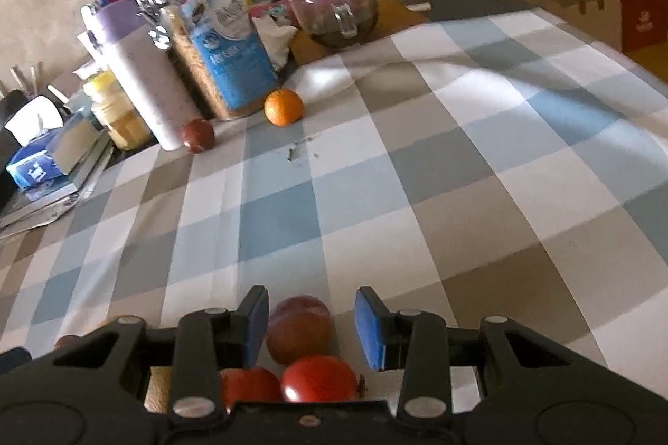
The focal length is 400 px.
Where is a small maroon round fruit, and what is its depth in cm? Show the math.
Position in the image: (197, 134)
Edge pixels: (182, 140), (214, 130)
Size in the image = √((214 − 182)² + (140 − 130)²) = 34 px
Physical size ≈ 3.6 cm
Distance = focal length × physical size ÷ size in the image = 400 × 3.6 ÷ 34 = 42.4 cm
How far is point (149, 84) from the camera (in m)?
0.401
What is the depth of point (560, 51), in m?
0.321
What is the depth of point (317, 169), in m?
0.322
